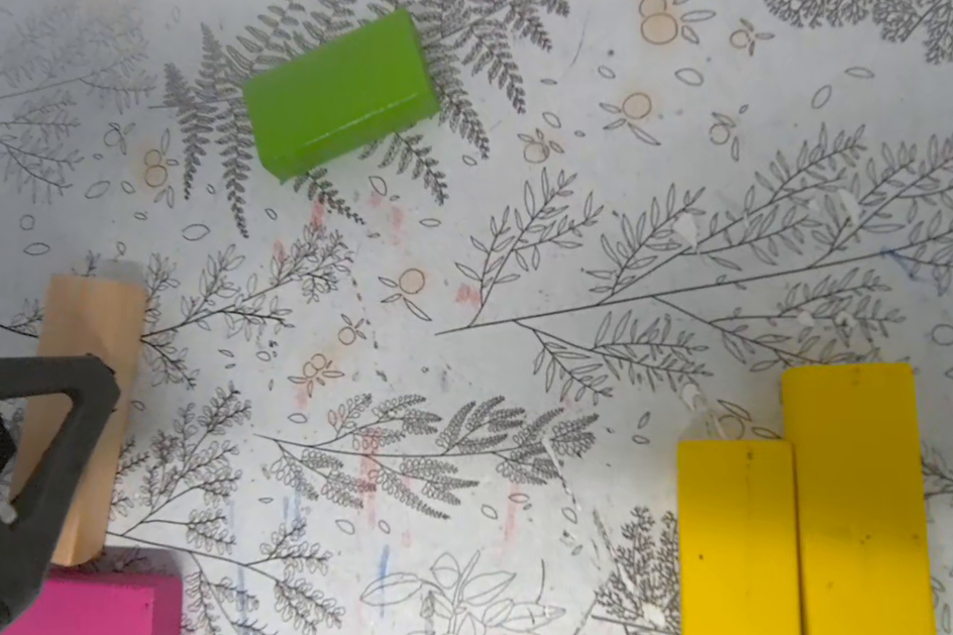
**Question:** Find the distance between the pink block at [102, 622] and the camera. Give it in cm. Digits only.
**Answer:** 21.7

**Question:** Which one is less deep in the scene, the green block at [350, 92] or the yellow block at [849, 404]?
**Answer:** yellow block

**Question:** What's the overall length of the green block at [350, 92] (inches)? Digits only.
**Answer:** 2.4

